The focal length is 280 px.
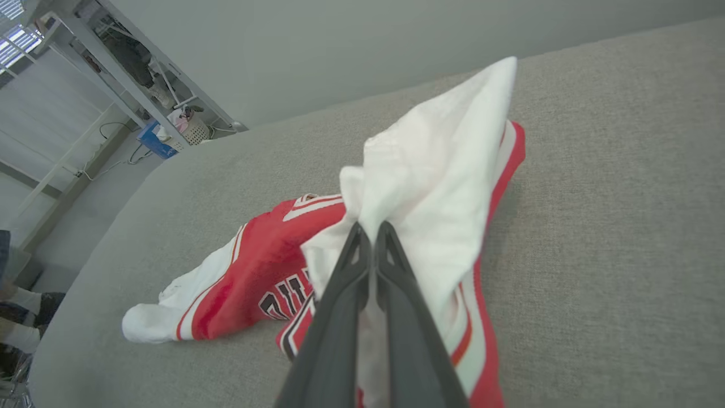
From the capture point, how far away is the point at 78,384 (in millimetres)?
325

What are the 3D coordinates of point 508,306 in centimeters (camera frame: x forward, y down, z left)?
(15.8, 5.9, -8.4)

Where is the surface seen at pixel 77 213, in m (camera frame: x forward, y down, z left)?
(2.036, 0.079, 2.162)

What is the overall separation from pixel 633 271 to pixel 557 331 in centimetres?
5.2

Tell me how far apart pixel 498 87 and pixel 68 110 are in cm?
344.2

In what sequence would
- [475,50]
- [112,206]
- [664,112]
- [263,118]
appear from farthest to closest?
[112,206] > [263,118] > [475,50] > [664,112]

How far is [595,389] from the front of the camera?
12.5 cm

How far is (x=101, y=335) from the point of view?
34.4cm

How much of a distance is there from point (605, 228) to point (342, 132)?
259mm

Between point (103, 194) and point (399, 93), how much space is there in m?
2.517

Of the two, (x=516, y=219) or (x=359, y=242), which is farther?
(x=516, y=219)

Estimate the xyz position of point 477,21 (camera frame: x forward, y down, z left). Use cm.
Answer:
(41.4, -27.5, -17.6)

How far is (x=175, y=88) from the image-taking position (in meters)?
2.217

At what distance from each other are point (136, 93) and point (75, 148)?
205.7 cm

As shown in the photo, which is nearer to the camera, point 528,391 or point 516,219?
point 528,391

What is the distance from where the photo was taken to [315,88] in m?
0.629

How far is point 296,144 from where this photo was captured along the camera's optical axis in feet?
1.193

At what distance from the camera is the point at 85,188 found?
7.623ft

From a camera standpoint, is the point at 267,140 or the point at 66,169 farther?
the point at 66,169

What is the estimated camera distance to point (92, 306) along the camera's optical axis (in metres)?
0.394

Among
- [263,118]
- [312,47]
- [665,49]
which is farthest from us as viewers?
[263,118]

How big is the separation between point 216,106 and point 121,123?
8.524 feet

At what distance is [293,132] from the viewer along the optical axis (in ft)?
1.283
